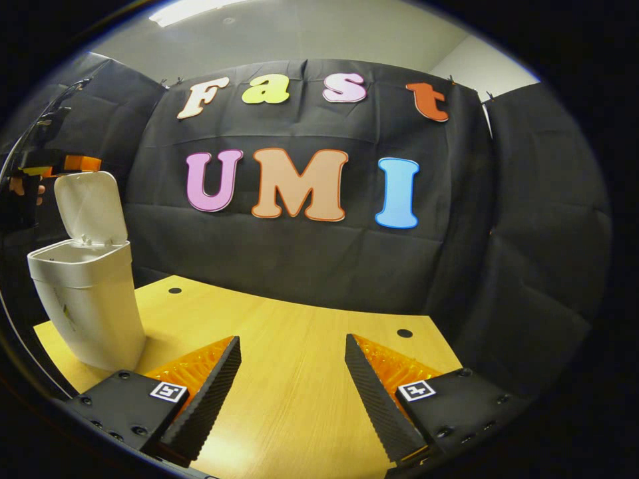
Prompt: How far back from the lens is pixel (279, 370)?
Response: About 37.2 cm.

Prompt: Pixel (157, 298): how much farther than pixel (257, 344)?
Response: Something like 11.0 cm.

Prompt: Depth of the wooden table at (295, 319) from the viewer?
Response: Roughly 62.2 cm.

